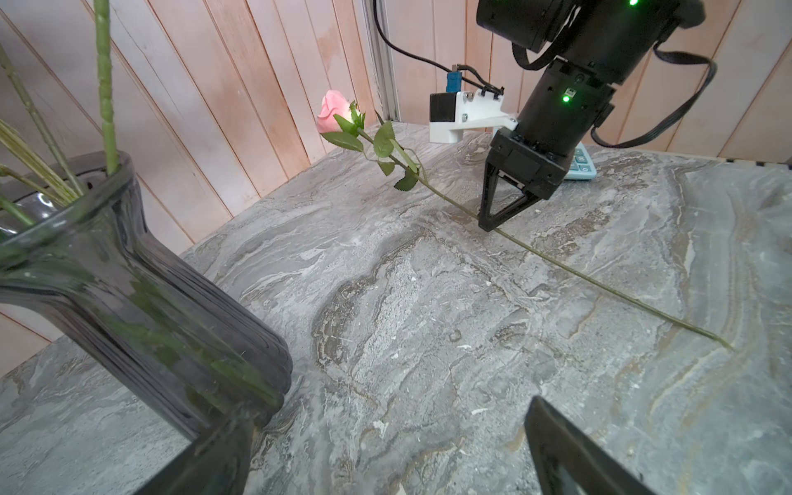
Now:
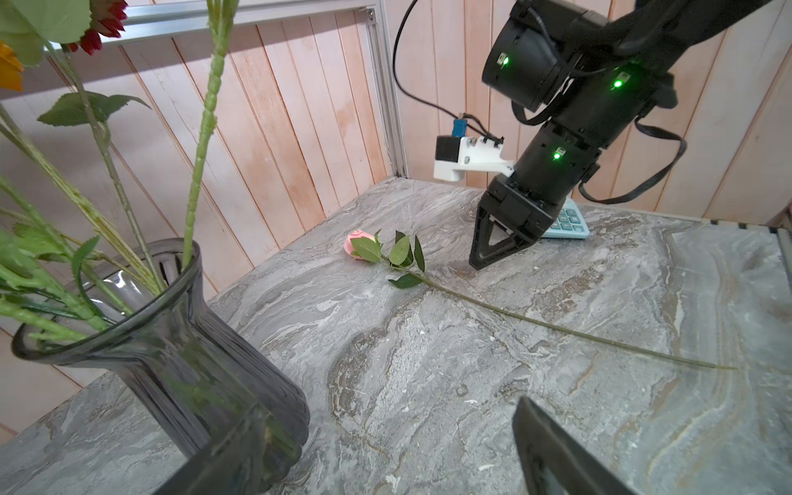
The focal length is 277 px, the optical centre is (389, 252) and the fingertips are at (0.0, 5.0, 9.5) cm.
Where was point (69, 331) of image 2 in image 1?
out of view
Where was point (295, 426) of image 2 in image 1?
[276, 375]
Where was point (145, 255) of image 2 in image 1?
[67, 174]
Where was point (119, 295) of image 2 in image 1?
[32, 218]
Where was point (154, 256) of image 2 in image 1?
[79, 176]
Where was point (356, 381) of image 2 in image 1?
[342, 329]
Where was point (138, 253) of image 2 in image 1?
[59, 172]
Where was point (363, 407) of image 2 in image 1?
[349, 354]
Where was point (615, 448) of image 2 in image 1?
[616, 389]
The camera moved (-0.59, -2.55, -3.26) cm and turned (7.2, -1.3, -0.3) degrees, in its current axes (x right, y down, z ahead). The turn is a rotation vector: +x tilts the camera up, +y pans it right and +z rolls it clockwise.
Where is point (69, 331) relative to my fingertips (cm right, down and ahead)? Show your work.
In image 1: out of view, so can't triangulate
Depth by eye ≈ 15.7 cm
Right of the camera ≈ -18.2 cm
Down from the camera ≈ 4.2 cm
Offset = (right, down, depth) - fingertips = (-18.2, 4.2, 15.7) - (0.0, 5.0, 9.5) = (-18.2, -0.8, 6.2) cm
Would closing now pinch that exact spot? no
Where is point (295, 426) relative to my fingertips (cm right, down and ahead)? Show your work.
In image 1: (276, 375)
Lens distortion: small
Corrected for the turn = (276, 375) rotated by (-7.2, 1.3, 0.3) degrees = (275, 417)
Disparity in x = 275 - 295 = -20 px
Pixels from centre = 275 - 389 = -114 px
Depth = (focal length · move right - pixels from centre · move ahead) / disparity = (277 · (-0.59) - (-114) · (-3.26)) / (-20) = (-163.43 - 371.64) / (-20) = -535.07 / (-20) = 26.8 cm
Right of the camera ≈ -9.1 cm
Down from the camera ≈ 15.7 cm
Offset = (right, down, depth) - fingertips = (-9.1, 15.7, 26.8) - (0.0, 5.0, 9.5) = (-9.1, 10.7, 17.3) cm
Would closing now pinch that exact spot? no
